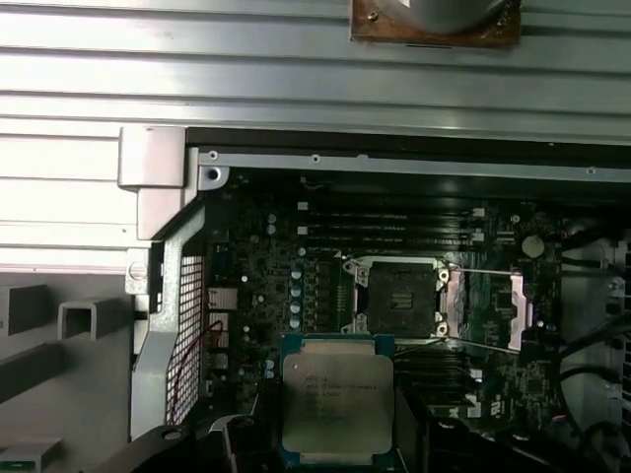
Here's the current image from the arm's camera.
what is distance of the cpu located at x=337, y=399 to the camera
Roughly is fine. 15cm
Checking: how far is the surface at x=364, y=33 from the cpu located at x=337, y=399? Roughly is fine. 33cm
The surface at x=463, y=351 — depth? Roughly is fine. 34cm
For this photo, is the surface at x=191, y=159 or the surface at x=275, y=369 closer to the camera? The surface at x=191, y=159
Report the point-to-point distance between the surface at x=191, y=159 and the surface at x=275, y=369. Roughly is fine. 21cm
Work out how far the surface at x=85, y=35 is from the surface at x=463, y=351. Roughly is fine. 45cm
